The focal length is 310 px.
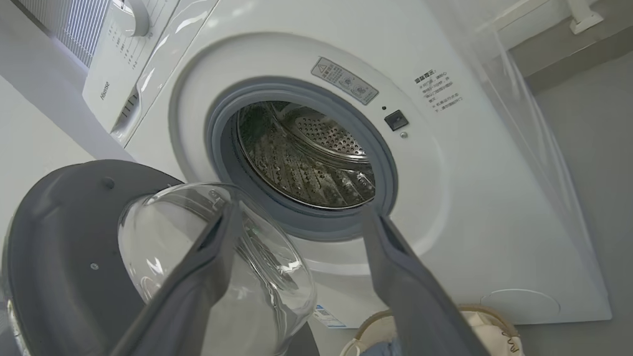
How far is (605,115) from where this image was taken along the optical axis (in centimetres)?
72.7

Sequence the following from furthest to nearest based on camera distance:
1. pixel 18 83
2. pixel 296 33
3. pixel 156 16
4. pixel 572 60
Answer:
pixel 18 83, pixel 572 60, pixel 156 16, pixel 296 33

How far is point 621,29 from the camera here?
763 millimetres

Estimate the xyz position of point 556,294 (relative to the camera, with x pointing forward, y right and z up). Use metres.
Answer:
(0.452, 0.335, -0.163)

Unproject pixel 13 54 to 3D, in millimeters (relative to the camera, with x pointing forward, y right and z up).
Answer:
(1341, -1532, 622)

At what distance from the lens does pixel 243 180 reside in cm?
57.4

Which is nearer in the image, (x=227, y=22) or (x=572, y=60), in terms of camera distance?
(x=227, y=22)

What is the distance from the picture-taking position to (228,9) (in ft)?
1.057

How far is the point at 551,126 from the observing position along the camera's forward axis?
804 mm

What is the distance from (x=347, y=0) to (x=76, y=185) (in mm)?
330

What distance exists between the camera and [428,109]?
327 millimetres

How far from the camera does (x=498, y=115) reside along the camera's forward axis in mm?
314

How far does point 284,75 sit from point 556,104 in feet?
2.745

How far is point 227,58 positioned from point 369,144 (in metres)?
0.213

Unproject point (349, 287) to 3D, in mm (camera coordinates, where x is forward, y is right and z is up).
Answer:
(625, 65, -217)

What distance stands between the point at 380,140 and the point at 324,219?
9.64 inches

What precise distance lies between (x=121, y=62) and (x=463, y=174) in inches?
20.25

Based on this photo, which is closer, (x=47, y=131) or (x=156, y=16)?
(x=156, y=16)

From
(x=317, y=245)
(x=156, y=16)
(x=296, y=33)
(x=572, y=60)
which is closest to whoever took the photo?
(x=296, y=33)

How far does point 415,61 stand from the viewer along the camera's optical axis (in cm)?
29.8

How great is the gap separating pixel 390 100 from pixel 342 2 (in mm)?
120

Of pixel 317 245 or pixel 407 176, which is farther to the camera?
pixel 317 245

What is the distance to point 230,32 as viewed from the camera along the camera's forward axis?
33.8 centimetres
